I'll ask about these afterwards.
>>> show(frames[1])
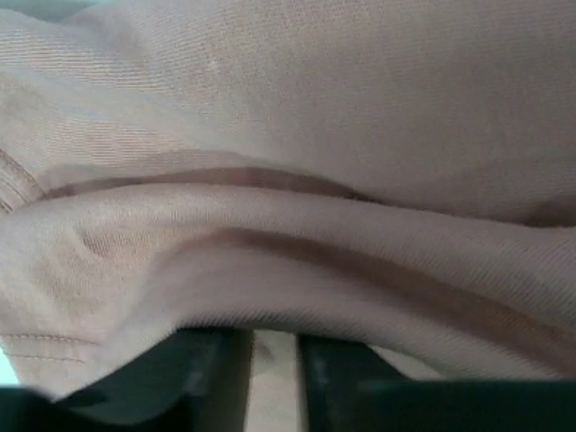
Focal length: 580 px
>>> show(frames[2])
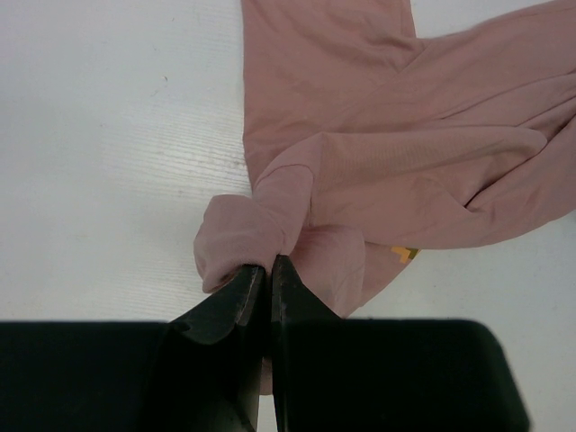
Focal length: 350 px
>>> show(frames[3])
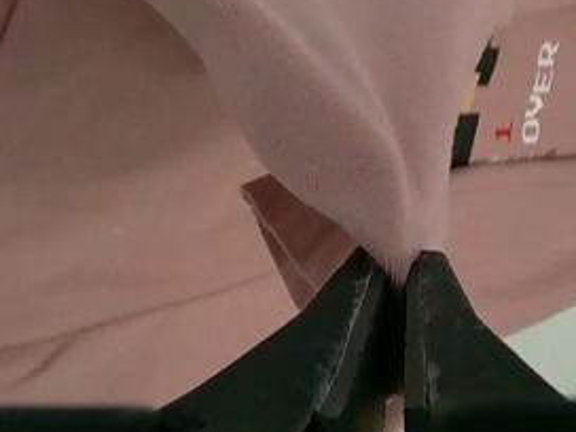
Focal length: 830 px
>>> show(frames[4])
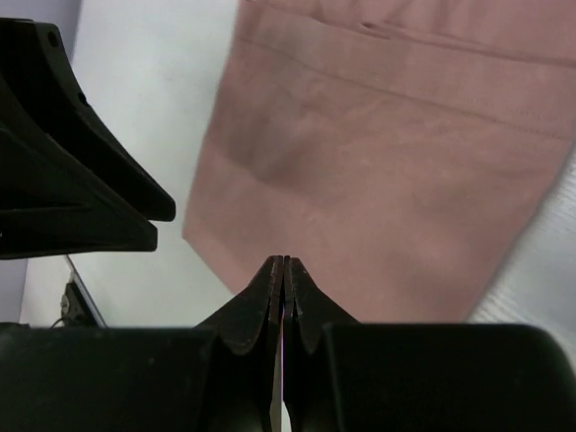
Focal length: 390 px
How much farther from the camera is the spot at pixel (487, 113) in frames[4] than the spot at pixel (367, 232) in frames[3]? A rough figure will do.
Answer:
5 cm.
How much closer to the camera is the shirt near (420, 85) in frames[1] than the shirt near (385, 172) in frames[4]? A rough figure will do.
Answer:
13 cm.
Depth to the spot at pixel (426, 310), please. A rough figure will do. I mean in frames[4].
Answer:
22 cm.
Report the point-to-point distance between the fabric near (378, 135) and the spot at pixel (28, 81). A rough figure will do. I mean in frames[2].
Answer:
32 cm.
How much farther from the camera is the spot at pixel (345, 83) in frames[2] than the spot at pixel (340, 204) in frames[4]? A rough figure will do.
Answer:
9 cm.
